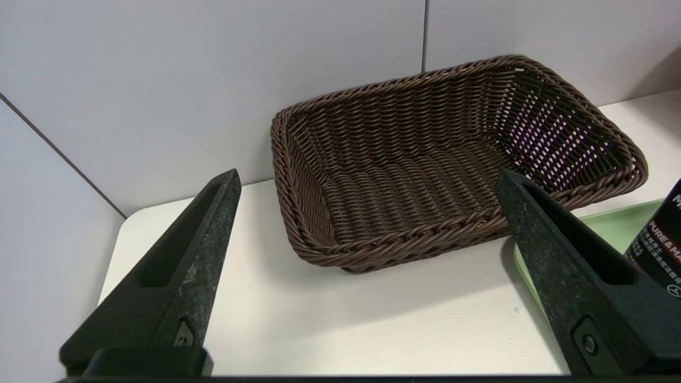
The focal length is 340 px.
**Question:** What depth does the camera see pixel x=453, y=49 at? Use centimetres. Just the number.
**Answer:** 36.6

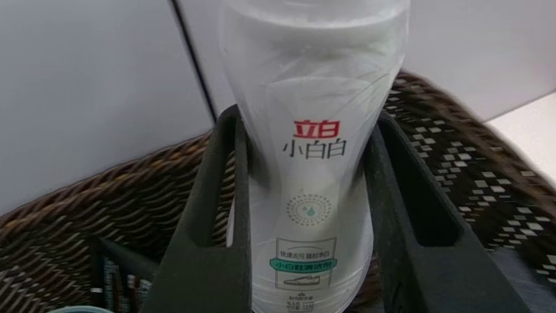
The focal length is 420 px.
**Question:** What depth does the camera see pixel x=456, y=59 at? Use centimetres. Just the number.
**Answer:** 28.8

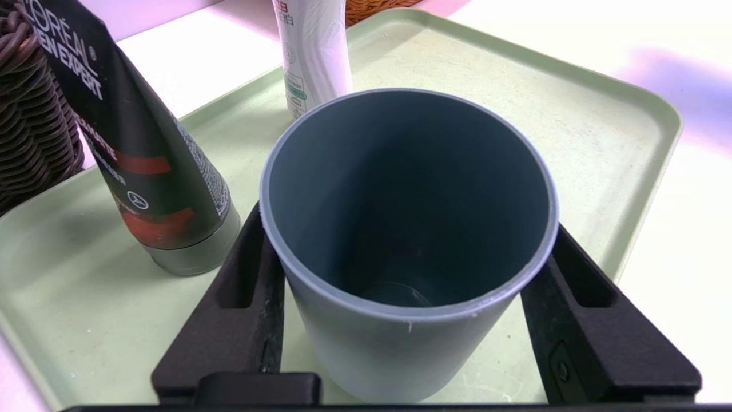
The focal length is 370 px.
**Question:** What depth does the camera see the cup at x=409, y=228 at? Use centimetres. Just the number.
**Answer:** 14.4

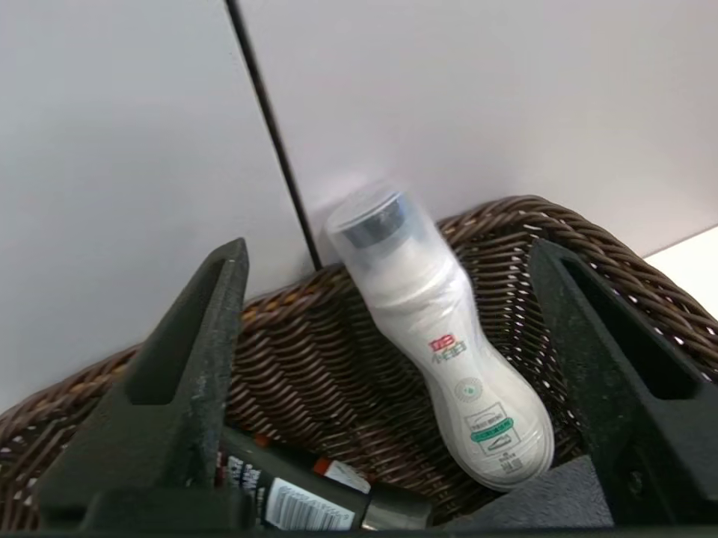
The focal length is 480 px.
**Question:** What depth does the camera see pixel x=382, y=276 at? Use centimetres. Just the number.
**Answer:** 19.6

